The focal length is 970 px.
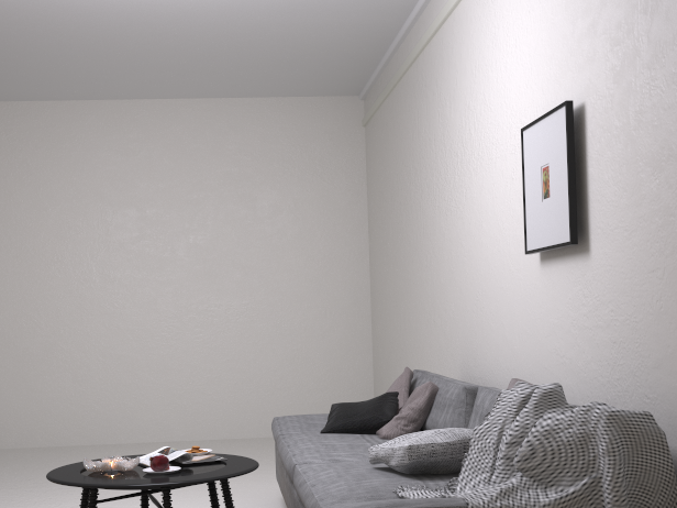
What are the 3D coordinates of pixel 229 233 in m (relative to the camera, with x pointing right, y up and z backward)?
(-1.03, 0.19, -9.17)

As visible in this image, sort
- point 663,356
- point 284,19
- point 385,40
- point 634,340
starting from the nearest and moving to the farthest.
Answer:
point 663,356 < point 634,340 < point 284,19 < point 385,40

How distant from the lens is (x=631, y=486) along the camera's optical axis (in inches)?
120

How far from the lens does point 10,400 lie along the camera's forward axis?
8.80 meters

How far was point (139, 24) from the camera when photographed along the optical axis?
693 cm

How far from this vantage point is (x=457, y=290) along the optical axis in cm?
601

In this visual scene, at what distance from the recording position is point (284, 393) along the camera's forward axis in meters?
9.13

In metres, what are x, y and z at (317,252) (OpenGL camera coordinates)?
(-0.21, 0.01, -9.26)

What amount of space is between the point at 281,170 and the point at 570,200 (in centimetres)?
555

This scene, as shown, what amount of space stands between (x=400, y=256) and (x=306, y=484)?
406cm

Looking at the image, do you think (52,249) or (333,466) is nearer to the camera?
(333,466)

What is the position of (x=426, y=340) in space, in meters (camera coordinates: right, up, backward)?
(0.62, -0.61, -6.90)

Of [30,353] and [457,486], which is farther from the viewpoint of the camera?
[30,353]

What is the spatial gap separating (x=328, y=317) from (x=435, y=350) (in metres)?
2.71

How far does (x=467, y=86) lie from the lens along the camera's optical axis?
18.7ft

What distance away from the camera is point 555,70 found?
169 inches

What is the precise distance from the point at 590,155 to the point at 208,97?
5834mm

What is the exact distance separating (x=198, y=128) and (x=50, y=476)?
5.54 meters

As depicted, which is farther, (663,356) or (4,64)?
(4,64)

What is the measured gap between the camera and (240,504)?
18.8ft

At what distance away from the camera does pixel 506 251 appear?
5.03 m

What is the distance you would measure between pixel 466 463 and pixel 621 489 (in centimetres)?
66

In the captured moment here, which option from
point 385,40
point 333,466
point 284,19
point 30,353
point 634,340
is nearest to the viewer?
point 634,340
